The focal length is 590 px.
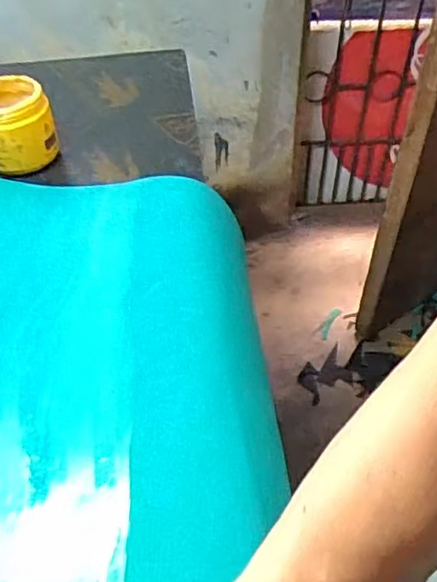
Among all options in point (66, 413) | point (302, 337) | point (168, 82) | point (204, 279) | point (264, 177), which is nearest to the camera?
point (66, 413)

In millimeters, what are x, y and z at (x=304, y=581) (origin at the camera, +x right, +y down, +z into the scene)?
(44, 151, 293)

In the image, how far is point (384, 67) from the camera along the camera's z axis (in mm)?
1574

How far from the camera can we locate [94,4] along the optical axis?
1.338 m

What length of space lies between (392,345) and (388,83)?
2.356ft

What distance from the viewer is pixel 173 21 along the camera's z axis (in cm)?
136.7

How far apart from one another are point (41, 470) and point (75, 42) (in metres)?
1.199

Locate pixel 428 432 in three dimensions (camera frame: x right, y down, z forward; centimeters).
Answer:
(9.9, 6.7, 27.1)

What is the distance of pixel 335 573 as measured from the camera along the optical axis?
0.940ft

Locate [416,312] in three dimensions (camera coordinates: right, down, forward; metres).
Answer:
(0.506, 0.055, 1.486)

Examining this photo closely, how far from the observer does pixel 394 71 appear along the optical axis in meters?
1.580

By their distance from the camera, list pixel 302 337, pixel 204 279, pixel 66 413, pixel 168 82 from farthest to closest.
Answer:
pixel 302 337
pixel 168 82
pixel 204 279
pixel 66 413

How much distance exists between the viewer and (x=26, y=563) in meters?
0.418

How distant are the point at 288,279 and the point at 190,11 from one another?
69.6 centimetres

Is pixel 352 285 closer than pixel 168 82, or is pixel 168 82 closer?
pixel 168 82

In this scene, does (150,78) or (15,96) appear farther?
(150,78)

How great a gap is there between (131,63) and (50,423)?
0.632 meters

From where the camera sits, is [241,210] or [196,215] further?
[241,210]

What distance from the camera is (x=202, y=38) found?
139.1 centimetres

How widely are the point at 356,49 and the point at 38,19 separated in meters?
0.766

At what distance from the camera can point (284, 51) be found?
4.479 feet

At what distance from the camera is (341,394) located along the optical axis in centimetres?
134.3

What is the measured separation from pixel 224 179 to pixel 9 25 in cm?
62.2
